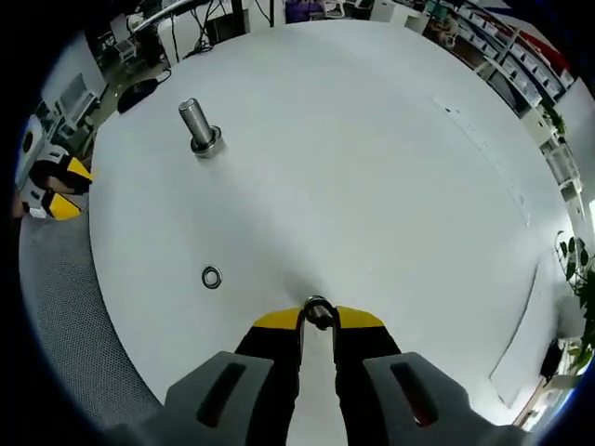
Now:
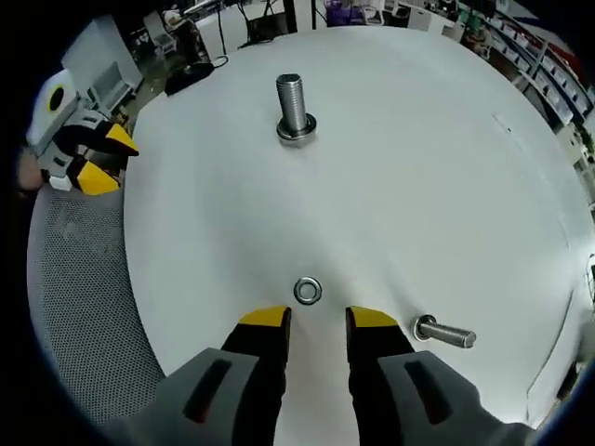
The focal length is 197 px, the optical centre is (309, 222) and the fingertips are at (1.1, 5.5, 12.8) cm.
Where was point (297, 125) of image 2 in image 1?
[205, 139]
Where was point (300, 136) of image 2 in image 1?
[209, 147]
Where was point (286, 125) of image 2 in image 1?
[196, 140]
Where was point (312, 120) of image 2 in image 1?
[218, 131]
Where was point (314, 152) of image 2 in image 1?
[223, 160]
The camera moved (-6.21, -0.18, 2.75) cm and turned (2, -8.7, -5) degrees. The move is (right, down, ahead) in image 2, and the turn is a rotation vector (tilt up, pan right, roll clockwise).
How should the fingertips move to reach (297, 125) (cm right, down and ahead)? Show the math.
Same point in image 1: (205, 139)
Lens distortion: too large to triangulate
Estimated depth ≈ 15.5 cm
Right of the camera ≈ -1.0 cm
Down from the camera ≈ -8.4 cm
From the fingertips = (right, down, depth) - fingertips = (-1.0, -8.4, 15.5) - (1.1, 5.5, 12.8) = (-2.1, -13.9, 2.7) cm
If I closed now, would that point be between the fingertips? no
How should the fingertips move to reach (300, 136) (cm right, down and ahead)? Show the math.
Same point in image 1: (209, 147)
Lens distortion: too large to triangulate
Estimated depth ≈ 15.8 cm
Right of the camera ≈ -0.8 cm
Down from the camera ≈ -7.5 cm
From the fingertips = (right, down, depth) - fingertips = (-0.8, -7.5, 15.8) - (1.1, 5.5, 12.8) = (-1.9, -13.0, 3.0) cm
If I closed now, would that point be between the fingertips? no
